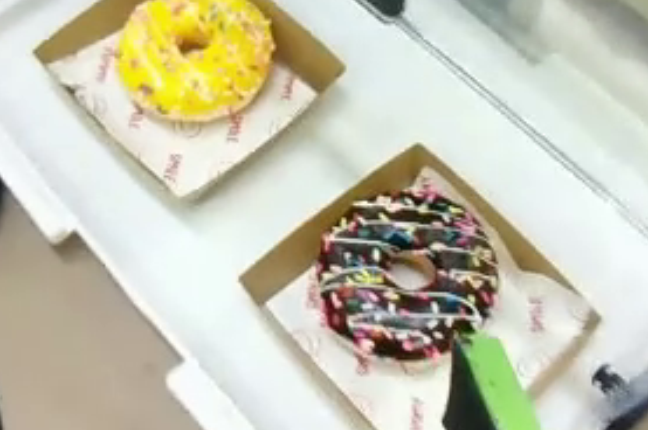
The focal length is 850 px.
(1) If the yellow donut at (197, 43) is pushed straight away from the sprinkled chocolate donut at (417, 227), which way does the yellow donut at (197, 43) slide in the image, right or left?
Solution: left
(2) From the camera's view, to catch the sprinkled chocolate donut at (417, 227) before it topples sideways into the yellow donut at (197, 43), put the support on its left or right side?
Solution: left
